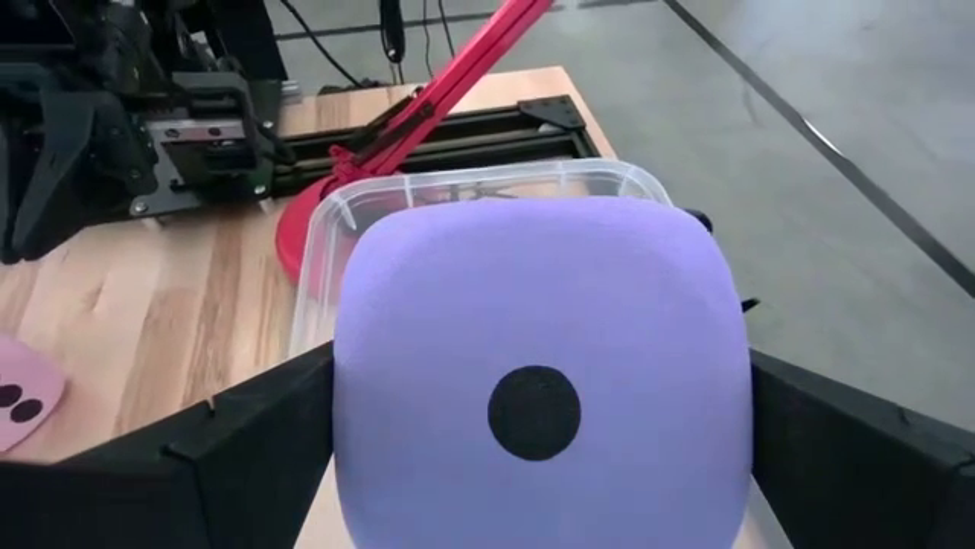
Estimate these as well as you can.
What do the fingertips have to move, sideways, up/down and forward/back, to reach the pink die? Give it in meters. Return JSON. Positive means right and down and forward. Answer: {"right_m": -0.313, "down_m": 0.124, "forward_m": 0.186}
